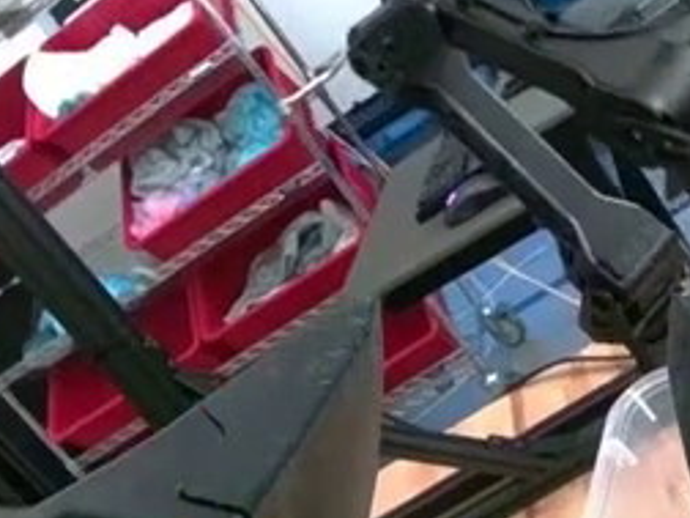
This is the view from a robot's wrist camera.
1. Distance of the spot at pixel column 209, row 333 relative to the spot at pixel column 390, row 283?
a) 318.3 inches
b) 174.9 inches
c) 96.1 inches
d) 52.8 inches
d
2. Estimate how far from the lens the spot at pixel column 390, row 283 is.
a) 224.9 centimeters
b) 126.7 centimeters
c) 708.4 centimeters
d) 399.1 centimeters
b
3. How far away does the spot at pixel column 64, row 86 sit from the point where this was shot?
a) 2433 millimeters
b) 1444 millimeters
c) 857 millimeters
a
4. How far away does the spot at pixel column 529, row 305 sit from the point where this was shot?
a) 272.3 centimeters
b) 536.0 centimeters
a
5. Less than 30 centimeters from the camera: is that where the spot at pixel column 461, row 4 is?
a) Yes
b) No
b
